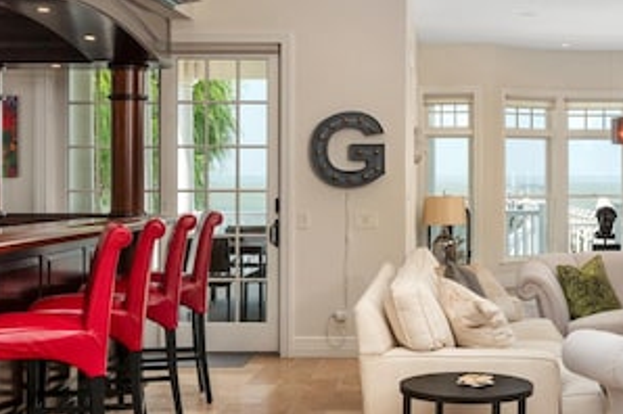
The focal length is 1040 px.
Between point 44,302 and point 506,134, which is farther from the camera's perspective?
point 506,134

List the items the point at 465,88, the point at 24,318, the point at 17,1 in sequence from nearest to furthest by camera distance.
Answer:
the point at 24,318
the point at 17,1
the point at 465,88

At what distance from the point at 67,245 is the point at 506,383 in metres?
2.66

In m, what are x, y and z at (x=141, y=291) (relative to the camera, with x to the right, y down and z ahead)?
(-0.75, 0.38, 4.78)

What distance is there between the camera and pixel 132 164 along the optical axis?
22.0 feet

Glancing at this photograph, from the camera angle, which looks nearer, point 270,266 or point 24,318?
point 24,318

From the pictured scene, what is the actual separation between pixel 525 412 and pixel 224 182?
13.8 feet

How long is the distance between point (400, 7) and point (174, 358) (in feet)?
10.5

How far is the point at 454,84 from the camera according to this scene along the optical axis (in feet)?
38.0

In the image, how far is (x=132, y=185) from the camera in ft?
22.1

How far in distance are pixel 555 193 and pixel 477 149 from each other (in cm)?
116

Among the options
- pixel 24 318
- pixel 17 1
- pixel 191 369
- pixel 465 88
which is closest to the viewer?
pixel 24 318

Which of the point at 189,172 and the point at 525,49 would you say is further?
the point at 525,49

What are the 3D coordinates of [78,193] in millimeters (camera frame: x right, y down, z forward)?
(-1694, -102, 7873)

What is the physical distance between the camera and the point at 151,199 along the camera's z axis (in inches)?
305

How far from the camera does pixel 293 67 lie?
7.43m

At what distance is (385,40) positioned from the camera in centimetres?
737

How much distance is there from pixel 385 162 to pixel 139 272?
2.93 m

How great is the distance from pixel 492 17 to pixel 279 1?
2.92 metres

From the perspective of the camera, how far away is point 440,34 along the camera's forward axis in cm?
1086

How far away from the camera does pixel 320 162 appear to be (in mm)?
7383

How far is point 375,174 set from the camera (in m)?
7.33

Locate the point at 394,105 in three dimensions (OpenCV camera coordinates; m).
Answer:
(0.59, -0.72, 7.36)
